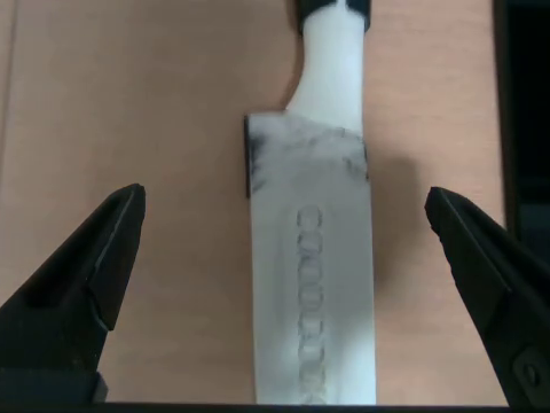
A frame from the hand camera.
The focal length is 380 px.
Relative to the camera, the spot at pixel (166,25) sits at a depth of 15.6 cm.
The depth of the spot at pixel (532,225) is 15.3 cm.
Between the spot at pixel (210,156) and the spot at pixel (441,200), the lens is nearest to the spot at pixel (441,200).
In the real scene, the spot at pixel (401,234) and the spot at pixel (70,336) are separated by 11.9 cm, point to point.
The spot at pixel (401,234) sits 14.8 cm from the camera.
